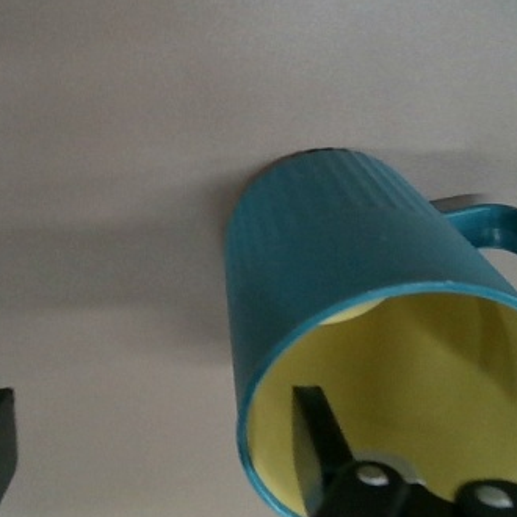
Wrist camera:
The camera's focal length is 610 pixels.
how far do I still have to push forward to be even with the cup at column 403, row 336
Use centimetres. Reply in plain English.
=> Measured along the approach axis, the fingertips are short of the cup at column 403, row 336 by 4.0 cm.
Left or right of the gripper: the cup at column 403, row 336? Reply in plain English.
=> Compared with the jaws, the cup at column 403, row 336 is off to the right.
